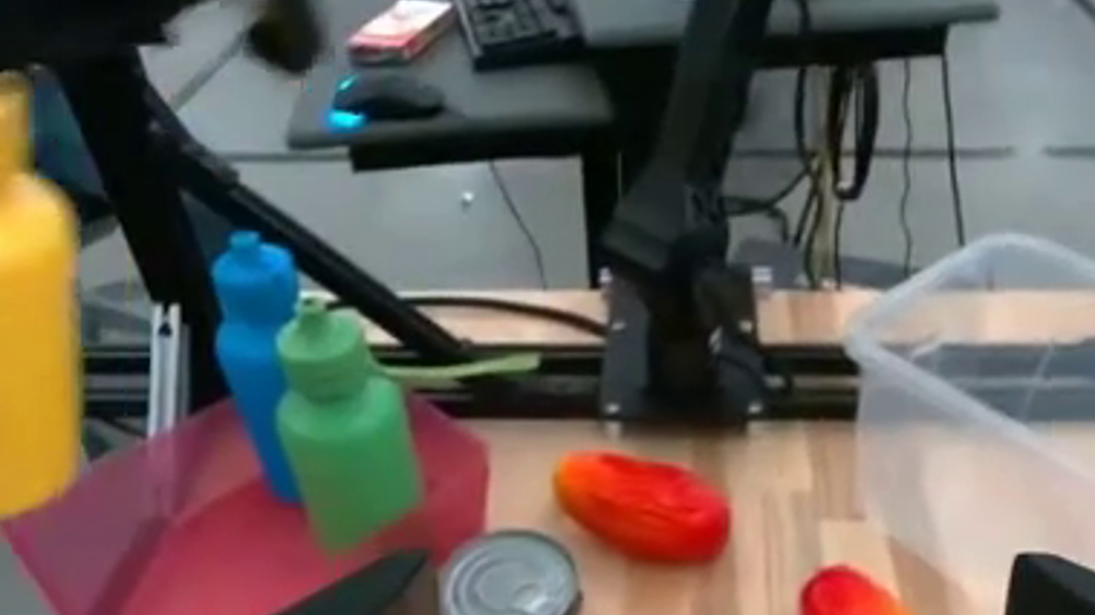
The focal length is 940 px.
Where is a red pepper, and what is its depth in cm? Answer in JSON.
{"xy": [642, 506], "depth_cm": 60.0}
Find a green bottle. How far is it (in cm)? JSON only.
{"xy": [351, 428], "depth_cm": 52.4}
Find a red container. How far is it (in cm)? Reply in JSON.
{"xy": [189, 544], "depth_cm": 64.7}
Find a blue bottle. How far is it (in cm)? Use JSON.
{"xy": [255, 342], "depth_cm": 57.9}
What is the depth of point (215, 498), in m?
0.677
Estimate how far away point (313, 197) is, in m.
2.742
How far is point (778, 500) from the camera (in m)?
0.663
